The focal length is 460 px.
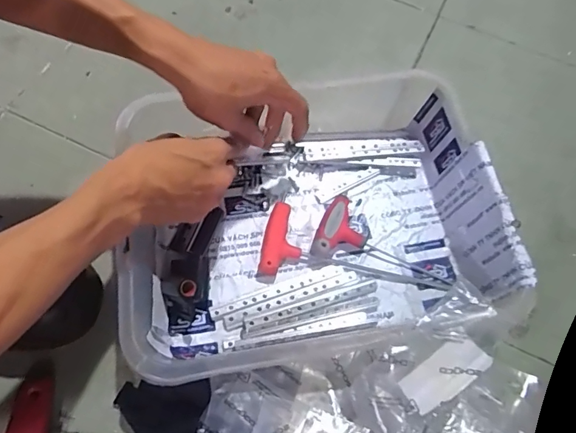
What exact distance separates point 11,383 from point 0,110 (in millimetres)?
308

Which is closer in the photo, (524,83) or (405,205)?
(405,205)

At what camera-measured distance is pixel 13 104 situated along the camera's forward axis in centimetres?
52.6

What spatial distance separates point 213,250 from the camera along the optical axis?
45.7 centimetres

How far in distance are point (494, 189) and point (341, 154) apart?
160mm

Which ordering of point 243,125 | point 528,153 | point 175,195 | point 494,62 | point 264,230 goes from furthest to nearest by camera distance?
point 494,62 > point 528,153 > point 264,230 > point 243,125 > point 175,195

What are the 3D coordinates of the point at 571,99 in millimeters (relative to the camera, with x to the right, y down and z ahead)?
(342, -141, 550)

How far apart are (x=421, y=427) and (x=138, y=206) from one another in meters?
0.273

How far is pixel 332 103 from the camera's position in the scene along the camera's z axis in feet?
1.710

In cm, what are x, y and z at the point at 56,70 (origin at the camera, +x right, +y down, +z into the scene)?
(-27.7, -17.4, 54.6)

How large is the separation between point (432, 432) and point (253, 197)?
0.273 metres

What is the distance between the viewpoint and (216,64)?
366mm

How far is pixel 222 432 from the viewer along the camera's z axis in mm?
336

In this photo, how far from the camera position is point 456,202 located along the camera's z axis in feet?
1.499

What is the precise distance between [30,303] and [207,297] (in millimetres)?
183

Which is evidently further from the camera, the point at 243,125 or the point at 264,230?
the point at 264,230

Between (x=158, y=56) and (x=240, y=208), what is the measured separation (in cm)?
18.3

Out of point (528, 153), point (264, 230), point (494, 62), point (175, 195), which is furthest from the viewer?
point (494, 62)

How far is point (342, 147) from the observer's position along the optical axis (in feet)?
1.644

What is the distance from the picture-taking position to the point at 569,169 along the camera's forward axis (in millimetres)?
507

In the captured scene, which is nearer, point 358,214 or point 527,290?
point 527,290

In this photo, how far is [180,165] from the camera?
1.211 feet

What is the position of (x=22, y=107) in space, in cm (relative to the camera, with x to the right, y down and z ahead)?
(-30.5, -12.6, 52.5)
